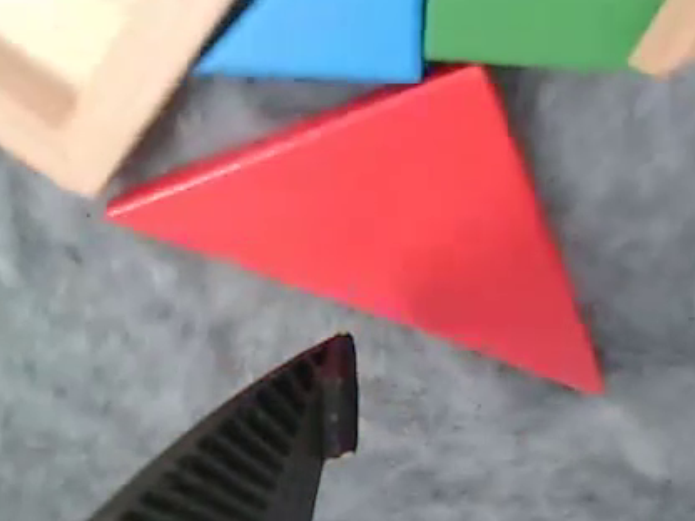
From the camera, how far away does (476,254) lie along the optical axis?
0.426ft

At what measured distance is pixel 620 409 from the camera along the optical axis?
0.154 meters

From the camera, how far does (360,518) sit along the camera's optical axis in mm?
179

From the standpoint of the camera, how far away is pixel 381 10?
0.111 meters

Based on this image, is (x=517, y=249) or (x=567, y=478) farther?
(x=567, y=478)

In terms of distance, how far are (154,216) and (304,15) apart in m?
0.044

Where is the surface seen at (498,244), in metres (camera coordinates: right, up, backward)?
(0.026, 0.003, -0.128)

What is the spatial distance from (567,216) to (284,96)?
0.054m

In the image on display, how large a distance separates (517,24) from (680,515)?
12.0cm

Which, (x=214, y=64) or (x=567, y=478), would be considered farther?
(x=567, y=478)

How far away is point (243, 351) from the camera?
0.522 ft

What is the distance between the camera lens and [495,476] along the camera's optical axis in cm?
16.8

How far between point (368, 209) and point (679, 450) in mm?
88

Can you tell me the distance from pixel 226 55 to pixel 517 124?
1.91 inches

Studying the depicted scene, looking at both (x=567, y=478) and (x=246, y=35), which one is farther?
(x=567, y=478)

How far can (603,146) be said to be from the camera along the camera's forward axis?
0.412ft

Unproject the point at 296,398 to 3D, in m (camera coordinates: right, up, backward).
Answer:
(-0.007, -0.020, -0.111)

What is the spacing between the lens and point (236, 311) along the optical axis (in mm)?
154

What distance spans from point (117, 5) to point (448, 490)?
0.394ft

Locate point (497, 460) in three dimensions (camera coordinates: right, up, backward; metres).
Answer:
(0.033, -0.043, -0.165)

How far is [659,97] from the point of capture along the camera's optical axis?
12.0 centimetres
